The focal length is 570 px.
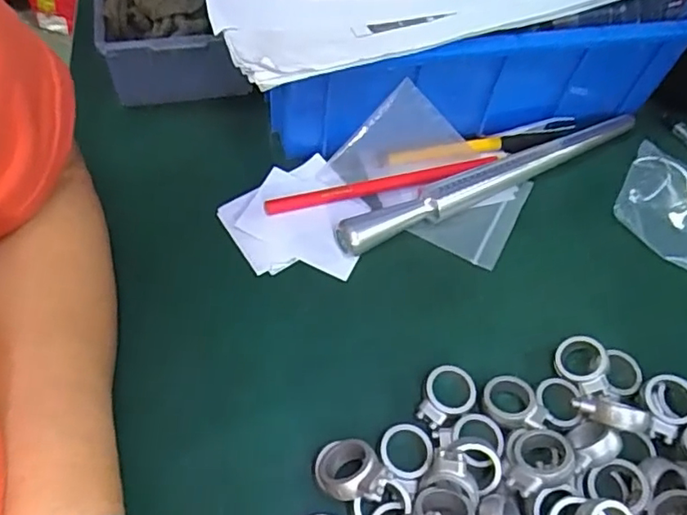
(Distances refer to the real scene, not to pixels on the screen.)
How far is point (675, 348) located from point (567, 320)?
0.066 m

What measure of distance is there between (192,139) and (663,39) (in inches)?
11.89

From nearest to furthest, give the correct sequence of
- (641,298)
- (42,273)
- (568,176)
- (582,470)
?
(42,273) → (582,470) → (641,298) → (568,176)

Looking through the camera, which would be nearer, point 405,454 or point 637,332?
point 405,454

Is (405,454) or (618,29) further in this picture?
(618,29)

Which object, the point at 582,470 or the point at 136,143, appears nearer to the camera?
the point at 582,470

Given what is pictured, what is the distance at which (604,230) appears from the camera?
1.188ft

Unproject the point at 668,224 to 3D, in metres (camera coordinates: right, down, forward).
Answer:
(0.207, -0.021, 0.361)

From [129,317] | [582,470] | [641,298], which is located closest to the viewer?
[582,470]

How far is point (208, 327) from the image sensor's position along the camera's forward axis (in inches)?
12.35

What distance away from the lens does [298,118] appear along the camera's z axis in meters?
0.420

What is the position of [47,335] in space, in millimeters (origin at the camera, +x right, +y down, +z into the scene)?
(-120, 32, 230)

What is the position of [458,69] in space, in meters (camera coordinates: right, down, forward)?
(0.067, -0.110, 0.333)

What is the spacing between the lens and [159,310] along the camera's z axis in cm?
31.5

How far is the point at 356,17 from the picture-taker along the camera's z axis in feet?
1.042

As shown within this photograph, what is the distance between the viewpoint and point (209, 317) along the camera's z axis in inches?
12.47

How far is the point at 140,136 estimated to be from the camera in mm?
376

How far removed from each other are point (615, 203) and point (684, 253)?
0.165ft

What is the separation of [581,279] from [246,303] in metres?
0.200

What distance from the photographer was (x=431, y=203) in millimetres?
344

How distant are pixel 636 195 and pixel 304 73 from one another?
9.06 inches

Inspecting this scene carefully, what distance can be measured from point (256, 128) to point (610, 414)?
0.907ft

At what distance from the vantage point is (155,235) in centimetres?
33.6
